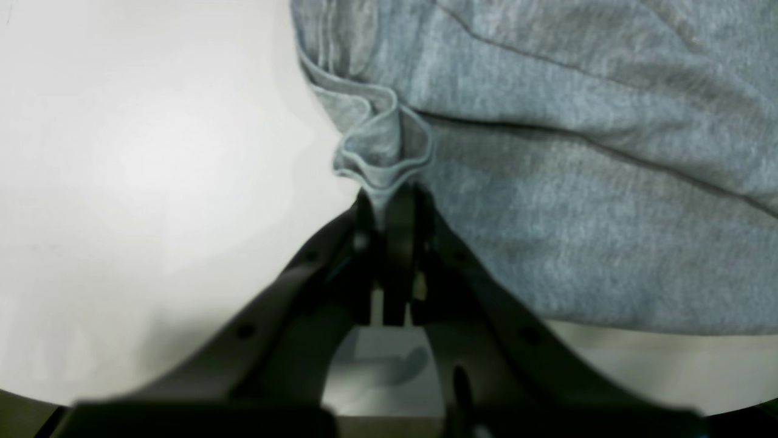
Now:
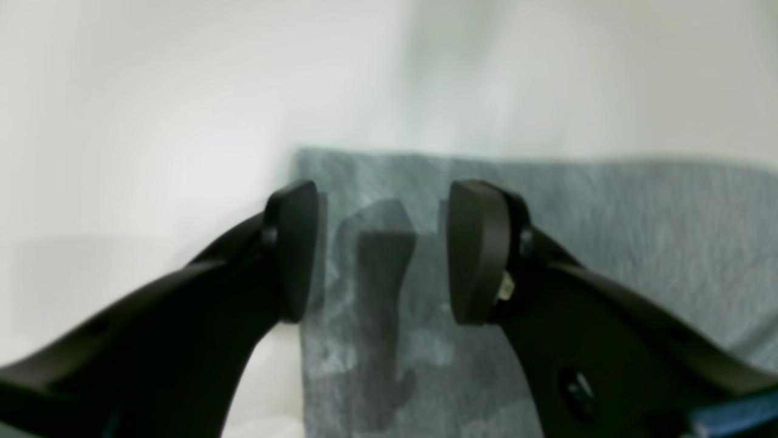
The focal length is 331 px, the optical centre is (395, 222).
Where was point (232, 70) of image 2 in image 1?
out of view
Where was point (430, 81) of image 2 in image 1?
out of view
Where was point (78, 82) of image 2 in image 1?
out of view
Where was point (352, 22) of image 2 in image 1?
out of view
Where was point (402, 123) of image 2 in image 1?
out of view
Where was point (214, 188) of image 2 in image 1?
out of view
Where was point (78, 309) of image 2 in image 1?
out of view
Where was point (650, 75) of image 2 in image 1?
out of view
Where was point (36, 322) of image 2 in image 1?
out of view
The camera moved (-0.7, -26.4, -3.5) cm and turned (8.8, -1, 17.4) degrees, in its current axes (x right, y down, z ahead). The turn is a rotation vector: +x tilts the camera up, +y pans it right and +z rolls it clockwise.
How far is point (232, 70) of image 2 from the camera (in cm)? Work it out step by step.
Same point in image 1: out of view, so can't triangulate
Estimated depth ≈ 14.4 cm
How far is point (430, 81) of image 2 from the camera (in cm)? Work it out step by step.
Same point in image 1: out of view, so can't triangulate
Estimated depth ≈ 16.9 cm
